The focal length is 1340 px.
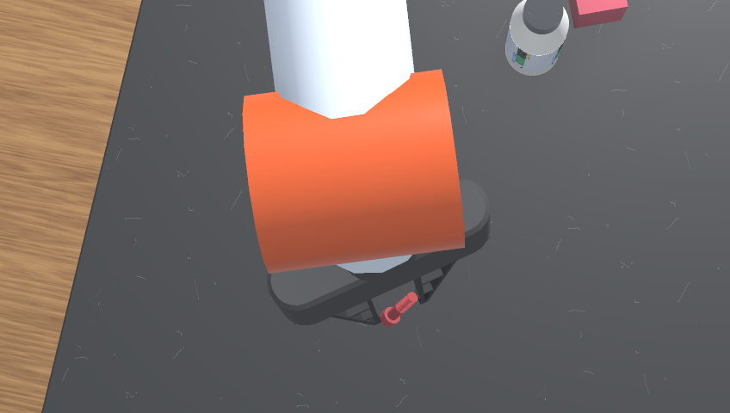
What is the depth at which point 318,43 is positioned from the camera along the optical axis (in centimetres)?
58.7

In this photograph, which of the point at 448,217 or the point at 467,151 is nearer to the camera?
the point at 448,217

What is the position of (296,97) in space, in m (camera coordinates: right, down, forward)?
(-0.030, -0.048, 0.597)

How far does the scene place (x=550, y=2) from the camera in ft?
3.33

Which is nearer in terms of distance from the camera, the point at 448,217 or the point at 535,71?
the point at 448,217

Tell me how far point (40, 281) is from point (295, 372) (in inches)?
39.85

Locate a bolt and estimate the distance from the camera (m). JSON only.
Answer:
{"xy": [395, 311], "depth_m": 0.912}

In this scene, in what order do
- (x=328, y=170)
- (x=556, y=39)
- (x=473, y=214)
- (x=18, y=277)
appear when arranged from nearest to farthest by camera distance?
(x=328, y=170) → (x=473, y=214) → (x=556, y=39) → (x=18, y=277)

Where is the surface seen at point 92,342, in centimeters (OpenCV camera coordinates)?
(-22.5, 11.2, 110.7)

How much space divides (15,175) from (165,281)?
1002 millimetres

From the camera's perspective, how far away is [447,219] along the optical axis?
0.59 m

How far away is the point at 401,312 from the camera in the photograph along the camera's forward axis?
2.989ft

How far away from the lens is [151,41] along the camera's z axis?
1142mm

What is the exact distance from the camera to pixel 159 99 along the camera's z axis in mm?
1134

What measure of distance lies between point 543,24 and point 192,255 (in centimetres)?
34.5

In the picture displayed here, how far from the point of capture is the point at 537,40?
3.388 ft

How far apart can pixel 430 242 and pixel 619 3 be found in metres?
0.54

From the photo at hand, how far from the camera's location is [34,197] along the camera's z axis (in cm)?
203.1
